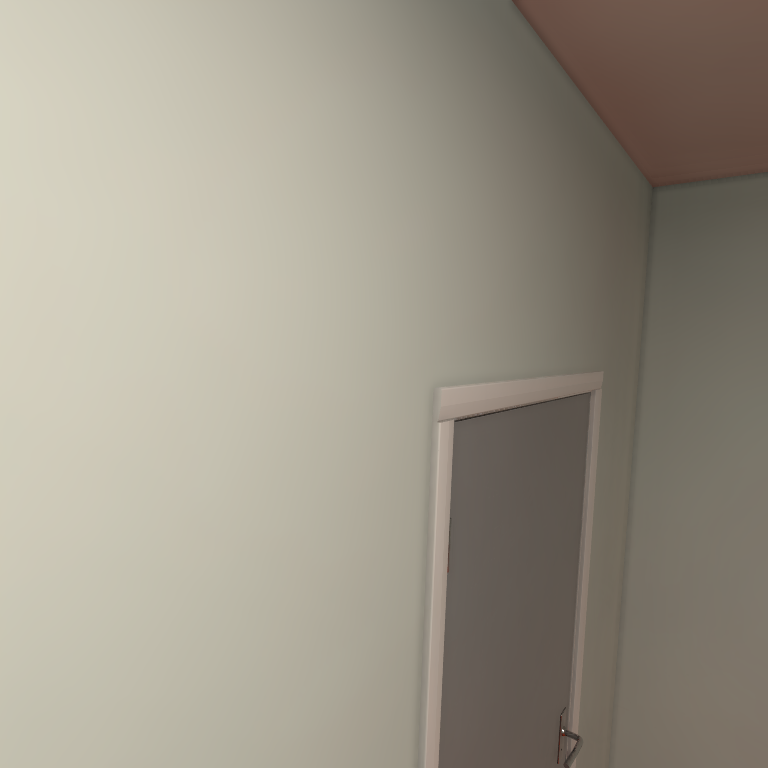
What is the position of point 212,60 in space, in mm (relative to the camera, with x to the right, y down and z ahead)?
(-147, -278, 444)

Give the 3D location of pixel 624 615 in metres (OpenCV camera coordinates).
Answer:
(0.931, 0.896, 2.002)

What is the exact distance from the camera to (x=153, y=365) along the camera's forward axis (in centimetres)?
42.3

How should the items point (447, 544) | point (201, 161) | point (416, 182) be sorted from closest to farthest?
point (201, 161), point (416, 182), point (447, 544)

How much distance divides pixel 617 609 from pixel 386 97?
200.4cm

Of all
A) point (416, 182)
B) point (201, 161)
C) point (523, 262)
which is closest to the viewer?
point (201, 161)

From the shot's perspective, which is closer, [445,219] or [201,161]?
[201,161]

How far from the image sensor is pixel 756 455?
5.658 ft

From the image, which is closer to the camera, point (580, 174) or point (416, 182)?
point (416, 182)

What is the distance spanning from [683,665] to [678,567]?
1.182ft

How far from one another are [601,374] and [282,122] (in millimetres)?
1219

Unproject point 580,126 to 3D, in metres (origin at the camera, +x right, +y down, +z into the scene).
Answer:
(0.457, -0.599, 1.203)

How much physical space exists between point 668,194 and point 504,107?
1.267m

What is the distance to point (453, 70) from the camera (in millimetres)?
749

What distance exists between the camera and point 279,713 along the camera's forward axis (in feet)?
1.871

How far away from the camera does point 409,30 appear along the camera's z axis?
0.659 metres

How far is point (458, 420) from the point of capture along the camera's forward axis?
0.857 m

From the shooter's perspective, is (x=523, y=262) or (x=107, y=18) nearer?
(x=107, y=18)

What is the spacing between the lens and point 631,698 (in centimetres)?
200.1

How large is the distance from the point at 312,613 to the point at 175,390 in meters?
0.320

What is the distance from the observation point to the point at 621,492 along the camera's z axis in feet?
6.101

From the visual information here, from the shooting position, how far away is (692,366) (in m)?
1.824

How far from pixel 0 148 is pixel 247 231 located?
0.639 ft
